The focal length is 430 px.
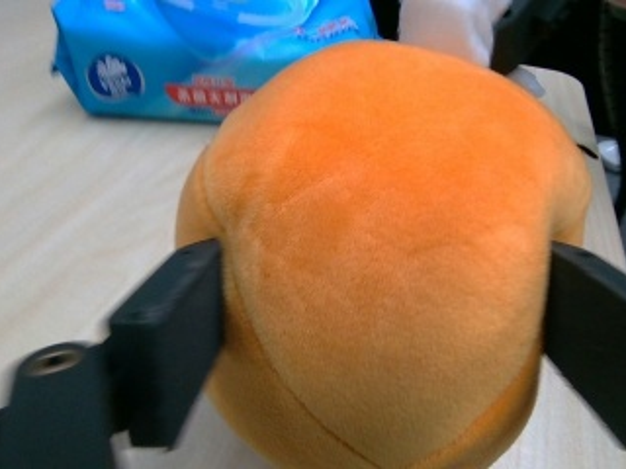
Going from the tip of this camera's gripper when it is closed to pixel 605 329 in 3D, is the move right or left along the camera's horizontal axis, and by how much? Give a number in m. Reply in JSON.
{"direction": "right", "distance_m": 0.030}

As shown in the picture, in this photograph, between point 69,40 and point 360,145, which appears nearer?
point 360,145

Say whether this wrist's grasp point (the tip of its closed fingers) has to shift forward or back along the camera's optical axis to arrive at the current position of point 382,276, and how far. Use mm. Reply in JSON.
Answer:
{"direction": "back", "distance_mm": 42}

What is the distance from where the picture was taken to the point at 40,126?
0.943 ft

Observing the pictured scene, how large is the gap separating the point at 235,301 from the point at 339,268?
0.079 ft

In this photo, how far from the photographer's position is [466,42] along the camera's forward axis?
0.368 ft

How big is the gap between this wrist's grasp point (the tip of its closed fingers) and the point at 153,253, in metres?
0.134

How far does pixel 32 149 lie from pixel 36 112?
0.159 ft

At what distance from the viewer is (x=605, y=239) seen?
221mm

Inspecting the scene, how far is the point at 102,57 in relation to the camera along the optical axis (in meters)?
0.262

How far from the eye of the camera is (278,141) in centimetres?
8.3

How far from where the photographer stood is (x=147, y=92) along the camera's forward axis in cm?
27.2

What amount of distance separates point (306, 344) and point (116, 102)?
0.861ft

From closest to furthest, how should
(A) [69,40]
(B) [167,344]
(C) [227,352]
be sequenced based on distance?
(B) [167,344]
(C) [227,352]
(A) [69,40]

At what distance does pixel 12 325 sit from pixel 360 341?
0.172 m

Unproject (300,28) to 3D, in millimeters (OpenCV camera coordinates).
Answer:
(-8, -133, 273)

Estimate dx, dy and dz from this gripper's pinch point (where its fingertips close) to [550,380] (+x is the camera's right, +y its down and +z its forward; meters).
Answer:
(0.078, 0.051, 0.050)

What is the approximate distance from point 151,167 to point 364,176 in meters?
0.212

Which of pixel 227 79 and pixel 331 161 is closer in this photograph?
pixel 331 161

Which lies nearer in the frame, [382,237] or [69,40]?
[382,237]

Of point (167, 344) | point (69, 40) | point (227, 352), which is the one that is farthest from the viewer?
point (69, 40)

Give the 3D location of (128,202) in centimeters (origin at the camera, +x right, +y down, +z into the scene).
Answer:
(-9.9, -1.7, 23.6)

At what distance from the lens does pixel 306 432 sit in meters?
0.077

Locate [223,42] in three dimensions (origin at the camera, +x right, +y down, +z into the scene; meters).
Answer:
(-0.052, -0.114, 0.254)

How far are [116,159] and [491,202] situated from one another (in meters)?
0.245

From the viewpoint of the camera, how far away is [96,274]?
0.200m

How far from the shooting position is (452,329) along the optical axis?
0.068 m
